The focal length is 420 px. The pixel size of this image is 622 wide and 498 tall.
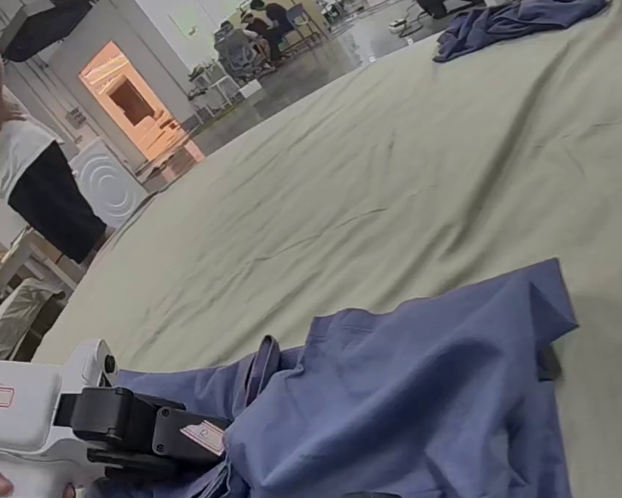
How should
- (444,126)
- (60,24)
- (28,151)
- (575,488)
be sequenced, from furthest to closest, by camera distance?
(60,24) > (28,151) > (444,126) > (575,488)

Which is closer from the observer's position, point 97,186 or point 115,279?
point 115,279

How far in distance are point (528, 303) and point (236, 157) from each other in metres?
0.904

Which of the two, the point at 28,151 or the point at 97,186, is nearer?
the point at 28,151

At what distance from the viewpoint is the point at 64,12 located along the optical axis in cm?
568.5

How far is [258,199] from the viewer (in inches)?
25.71

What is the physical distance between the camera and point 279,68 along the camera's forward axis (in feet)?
21.237

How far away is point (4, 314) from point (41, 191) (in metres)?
0.645

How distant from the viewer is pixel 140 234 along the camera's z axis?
106.6 cm

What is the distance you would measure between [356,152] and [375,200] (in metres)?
0.160

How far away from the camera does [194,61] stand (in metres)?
6.779

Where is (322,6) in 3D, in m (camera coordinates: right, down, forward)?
(0.065, -3.994, 6.281)

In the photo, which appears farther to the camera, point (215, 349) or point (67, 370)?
point (215, 349)

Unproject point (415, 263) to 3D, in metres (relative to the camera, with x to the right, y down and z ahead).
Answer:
(0.079, 0.010, 0.313)

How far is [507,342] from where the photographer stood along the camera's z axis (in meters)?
0.157

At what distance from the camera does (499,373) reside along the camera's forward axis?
0.152 m

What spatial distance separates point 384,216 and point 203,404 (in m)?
0.233

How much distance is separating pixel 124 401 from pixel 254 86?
6367mm

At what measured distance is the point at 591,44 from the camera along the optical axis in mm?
457

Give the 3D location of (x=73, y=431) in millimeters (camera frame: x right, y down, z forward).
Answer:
(-149, 103, 216)

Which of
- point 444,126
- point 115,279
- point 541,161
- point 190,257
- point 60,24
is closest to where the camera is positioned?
point 541,161

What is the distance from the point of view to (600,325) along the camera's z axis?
18.6cm

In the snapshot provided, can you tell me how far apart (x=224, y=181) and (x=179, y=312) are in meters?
0.434
